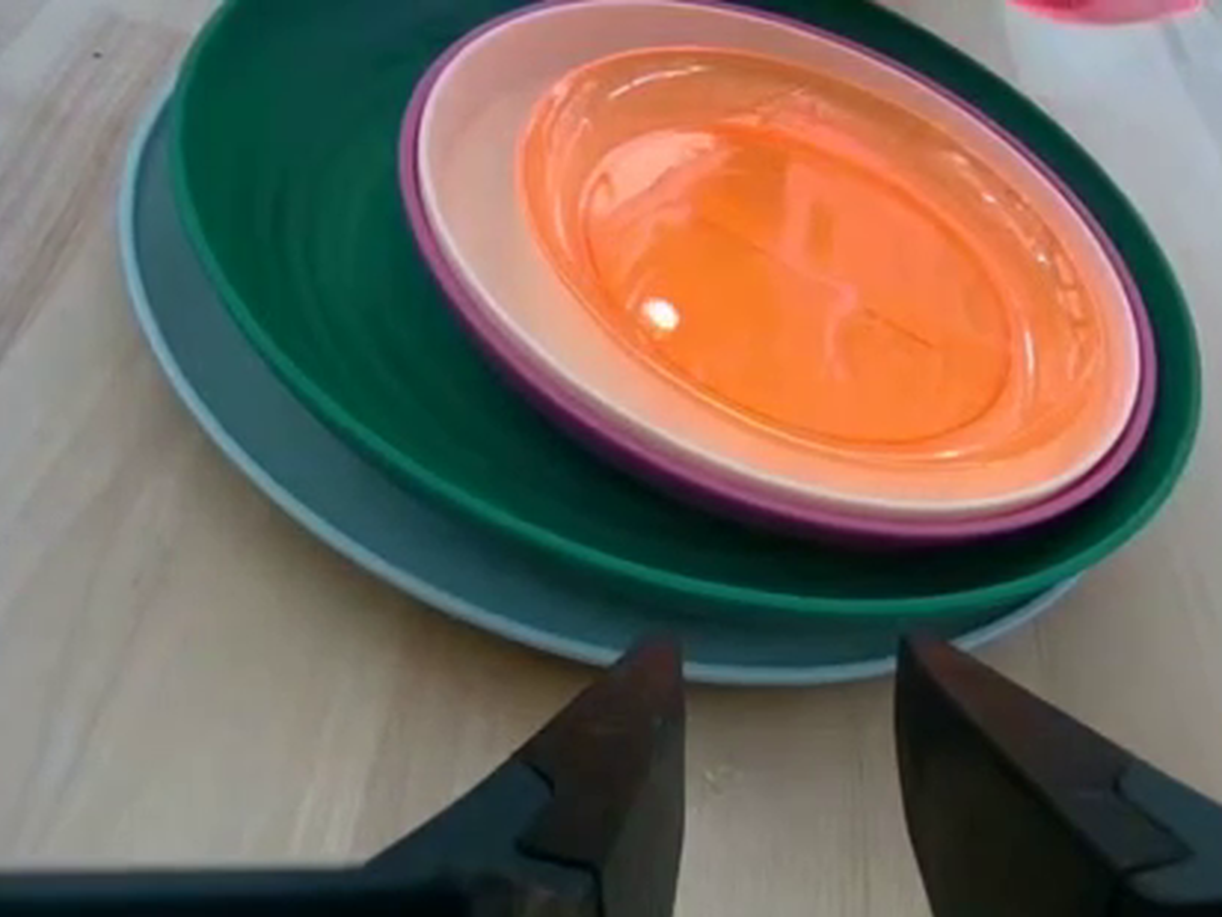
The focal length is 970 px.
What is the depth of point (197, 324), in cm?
18.4
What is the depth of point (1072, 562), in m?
0.182
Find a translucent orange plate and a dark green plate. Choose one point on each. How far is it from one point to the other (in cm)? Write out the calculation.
Translucent orange plate: at (837, 321), depth ≈ 23.1 cm
Dark green plate: at (304, 69), depth ≈ 22.8 cm
Gap in the image plane ≈ 14.1 cm
Depth gap = 23.1 - 22.8 = 0.3 cm
Distance = sqrt(gap in the image plane^2 + depth gap^2) = sqrt(14.1^2 + 0.3^2) = 14.1 cm
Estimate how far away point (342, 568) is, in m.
0.186
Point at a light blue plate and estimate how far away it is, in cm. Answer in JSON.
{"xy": [431, 553], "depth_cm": 16.9}
